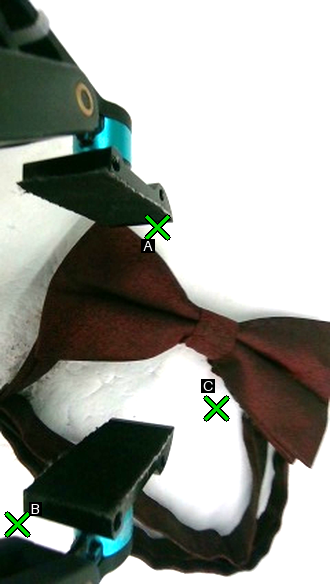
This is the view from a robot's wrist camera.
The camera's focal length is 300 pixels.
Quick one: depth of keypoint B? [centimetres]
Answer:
11.1
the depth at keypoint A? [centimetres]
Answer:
12.5
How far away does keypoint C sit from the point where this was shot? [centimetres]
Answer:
12.6
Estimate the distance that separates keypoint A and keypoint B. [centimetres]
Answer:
12.6
